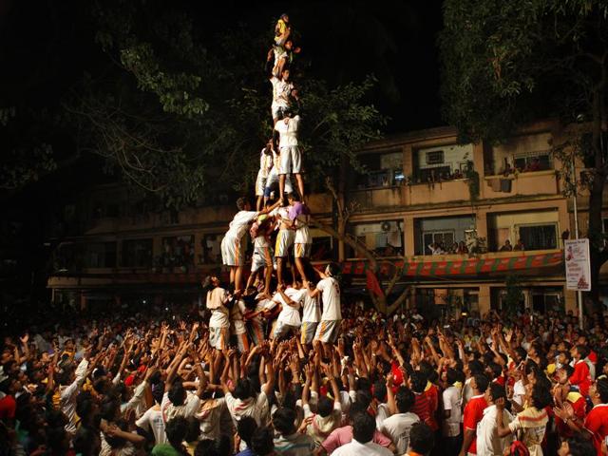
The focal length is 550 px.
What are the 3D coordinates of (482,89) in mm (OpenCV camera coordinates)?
(5495, -4264, 16984)

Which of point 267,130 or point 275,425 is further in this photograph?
point 267,130

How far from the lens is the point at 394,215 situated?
2434cm

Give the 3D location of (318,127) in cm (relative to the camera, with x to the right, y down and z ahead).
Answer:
(53, -364, 1998)

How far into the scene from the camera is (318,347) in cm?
1027

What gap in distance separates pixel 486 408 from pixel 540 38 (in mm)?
11154

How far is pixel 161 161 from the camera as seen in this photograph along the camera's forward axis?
56.5ft

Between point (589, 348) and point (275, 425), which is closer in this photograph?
point (275, 425)

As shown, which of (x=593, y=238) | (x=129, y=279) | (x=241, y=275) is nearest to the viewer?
(x=241, y=275)

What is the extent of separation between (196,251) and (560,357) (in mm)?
23463

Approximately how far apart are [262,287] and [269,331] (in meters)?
0.97

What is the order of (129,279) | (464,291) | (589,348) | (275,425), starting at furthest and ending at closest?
1. (129,279)
2. (464,291)
3. (589,348)
4. (275,425)

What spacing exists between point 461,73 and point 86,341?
13431 millimetres

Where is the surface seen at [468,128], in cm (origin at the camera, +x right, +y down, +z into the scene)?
(587, -354, 1961)

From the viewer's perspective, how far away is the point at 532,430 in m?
5.34

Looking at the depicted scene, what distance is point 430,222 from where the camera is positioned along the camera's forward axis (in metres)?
24.0

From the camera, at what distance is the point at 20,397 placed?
616 centimetres

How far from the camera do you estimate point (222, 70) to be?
17859 mm

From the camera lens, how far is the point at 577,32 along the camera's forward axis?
1354 cm

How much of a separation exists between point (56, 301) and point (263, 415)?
1247 inches

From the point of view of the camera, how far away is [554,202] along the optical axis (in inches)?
821

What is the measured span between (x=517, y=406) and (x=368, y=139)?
47.3 feet
